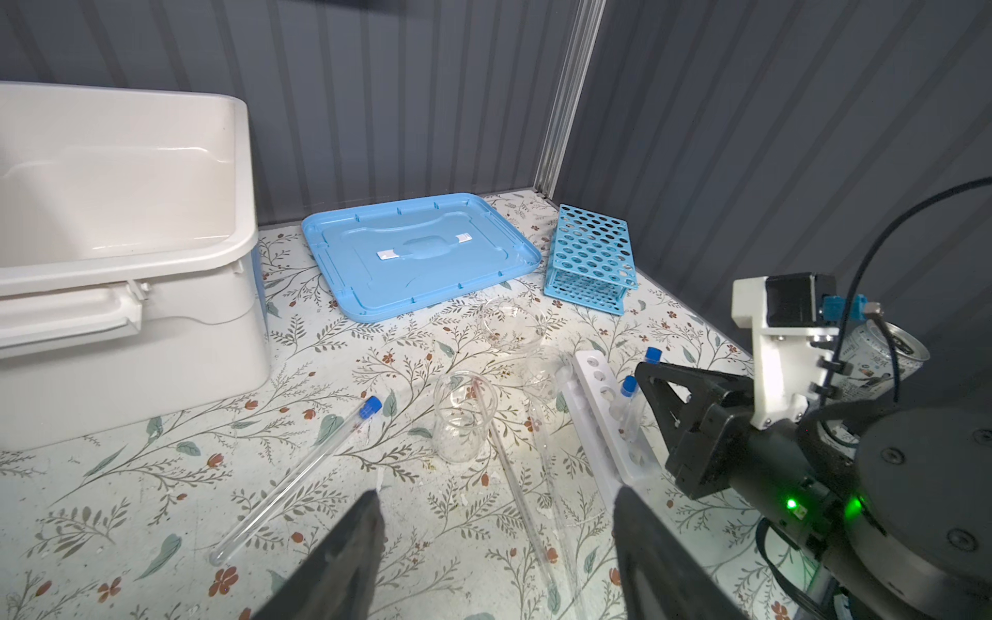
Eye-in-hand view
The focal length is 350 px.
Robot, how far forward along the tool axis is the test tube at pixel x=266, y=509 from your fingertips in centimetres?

12.6

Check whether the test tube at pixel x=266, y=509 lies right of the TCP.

No.

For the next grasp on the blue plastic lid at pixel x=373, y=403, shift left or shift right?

left

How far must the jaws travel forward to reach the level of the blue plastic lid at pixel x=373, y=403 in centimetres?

21.5

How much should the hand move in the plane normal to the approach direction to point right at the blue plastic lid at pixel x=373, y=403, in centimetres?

left: 12.1, then down: 14.9

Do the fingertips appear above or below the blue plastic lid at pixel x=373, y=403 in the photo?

Below.

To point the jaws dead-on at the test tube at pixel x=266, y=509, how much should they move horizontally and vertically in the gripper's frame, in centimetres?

left: 18.5, then down: 17.5

